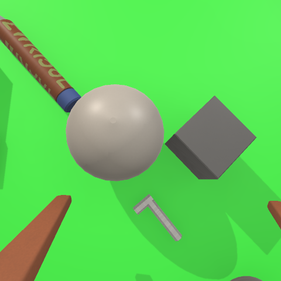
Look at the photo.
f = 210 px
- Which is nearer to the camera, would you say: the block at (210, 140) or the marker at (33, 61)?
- Closer: the block
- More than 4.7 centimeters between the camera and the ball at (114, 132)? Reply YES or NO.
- YES
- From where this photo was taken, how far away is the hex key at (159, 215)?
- Looks like 14.3 centimeters.
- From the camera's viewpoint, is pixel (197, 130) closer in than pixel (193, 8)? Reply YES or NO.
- YES
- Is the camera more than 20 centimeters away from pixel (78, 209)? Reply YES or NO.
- NO
